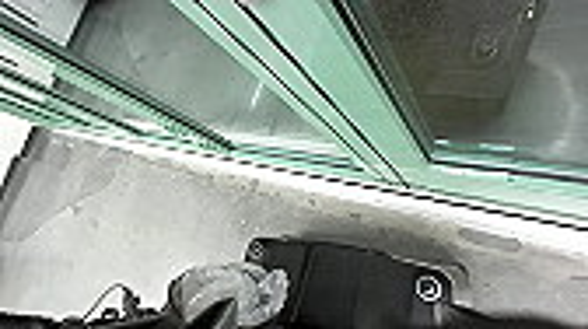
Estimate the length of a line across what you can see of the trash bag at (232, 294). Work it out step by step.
True span ~ 26.9 cm
Edges: (169, 294), (285, 294)
Span in the image = 285 - 169 = 116 px
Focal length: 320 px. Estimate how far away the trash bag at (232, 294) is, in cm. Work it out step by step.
Distance from the camera = focal length * true span / span in the image = 320 * 26.9 / 116 = 74.2 cm
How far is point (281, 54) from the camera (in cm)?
47.5
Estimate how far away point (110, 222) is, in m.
2.018
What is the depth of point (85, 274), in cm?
195.7
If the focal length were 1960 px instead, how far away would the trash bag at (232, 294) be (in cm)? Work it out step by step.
Distance from the camera = focal length * true span / span in the image = 1960 * 26.9 / 116 = 454.5 cm
